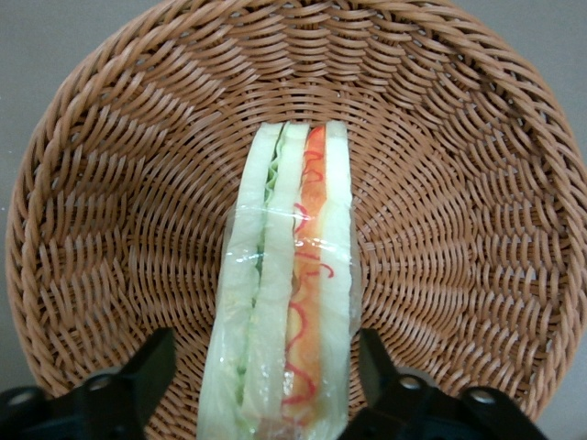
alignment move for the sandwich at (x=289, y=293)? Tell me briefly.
1.0 cm right and 3.2 cm up, roughly.
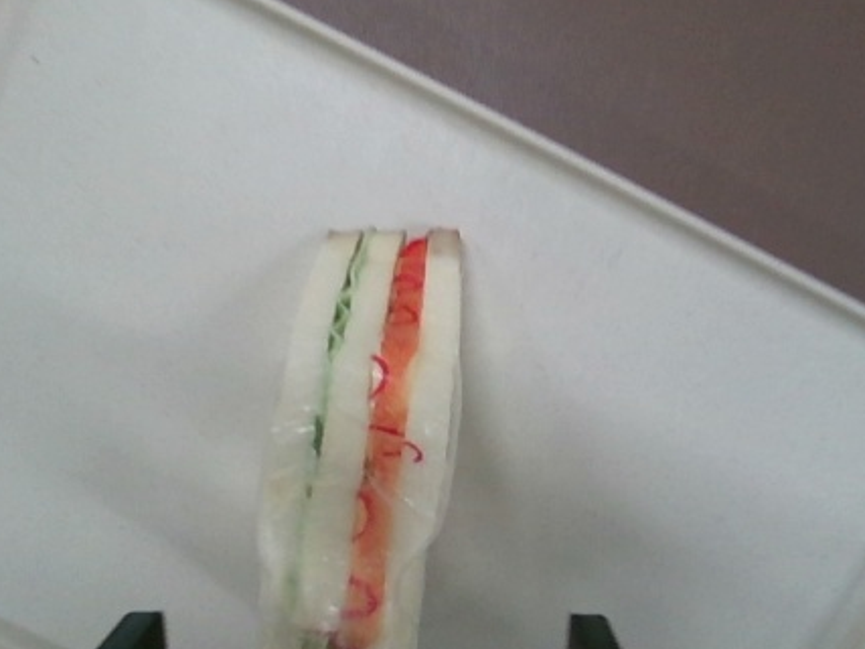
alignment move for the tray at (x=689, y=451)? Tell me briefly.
10.4 cm right and 0.9 cm up, roughly.
